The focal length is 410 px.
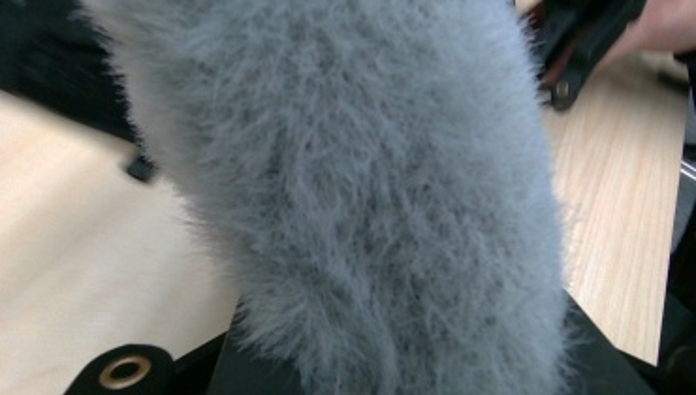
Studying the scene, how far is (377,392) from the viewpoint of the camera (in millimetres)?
62

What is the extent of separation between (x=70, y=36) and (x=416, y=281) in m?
0.216

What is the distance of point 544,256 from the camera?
0.213 ft

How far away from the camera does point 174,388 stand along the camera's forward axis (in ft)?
0.213

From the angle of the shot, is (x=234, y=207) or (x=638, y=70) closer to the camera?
(x=234, y=207)

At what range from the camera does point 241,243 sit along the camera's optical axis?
64 mm

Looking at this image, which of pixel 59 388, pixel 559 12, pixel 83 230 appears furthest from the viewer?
pixel 559 12

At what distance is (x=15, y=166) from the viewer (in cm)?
17.9

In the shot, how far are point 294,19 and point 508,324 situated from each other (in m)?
0.055

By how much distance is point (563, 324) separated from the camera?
0.216ft

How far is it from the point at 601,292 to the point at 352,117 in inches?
8.72

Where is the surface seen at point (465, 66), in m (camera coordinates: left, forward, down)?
(-0.018, 0.062, -0.020)

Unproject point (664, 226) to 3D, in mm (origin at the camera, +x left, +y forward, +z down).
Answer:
(-197, 253, 18)

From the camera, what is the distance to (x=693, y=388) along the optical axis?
62 mm

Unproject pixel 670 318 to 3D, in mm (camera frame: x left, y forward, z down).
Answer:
(-279, 352, 105)

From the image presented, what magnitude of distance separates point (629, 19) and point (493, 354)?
215 millimetres

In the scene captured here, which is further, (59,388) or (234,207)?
(59,388)

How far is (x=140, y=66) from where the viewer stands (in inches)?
2.37

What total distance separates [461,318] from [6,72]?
22.5cm

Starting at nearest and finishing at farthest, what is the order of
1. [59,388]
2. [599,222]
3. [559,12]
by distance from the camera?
[59,388] < [559,12] < [599,222]

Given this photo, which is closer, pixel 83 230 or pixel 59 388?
pixel 59 388

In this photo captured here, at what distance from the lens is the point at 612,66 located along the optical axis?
31.2cm

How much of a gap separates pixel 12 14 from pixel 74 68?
0.147 feet
